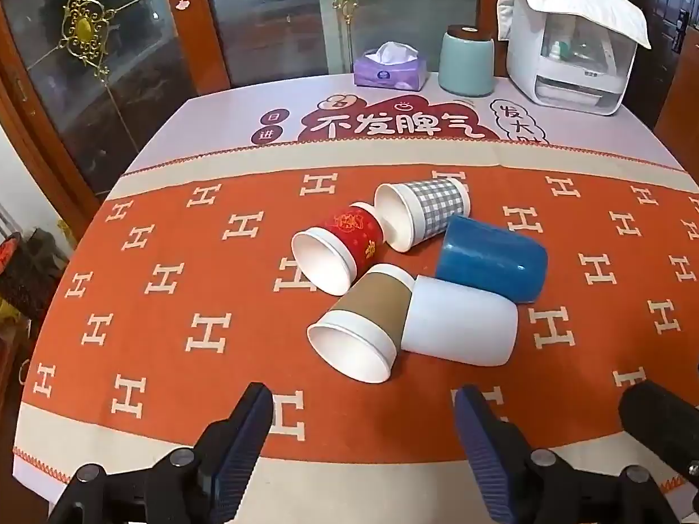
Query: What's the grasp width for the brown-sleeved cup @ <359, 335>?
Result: Probably around 6.2 centimeters.
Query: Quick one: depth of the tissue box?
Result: Estimated at 58.2 centimeters.
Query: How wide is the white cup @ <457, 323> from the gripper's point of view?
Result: I'd estimate 6.2 centimeters.
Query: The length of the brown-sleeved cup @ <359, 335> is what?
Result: close to 9.5 centimeters
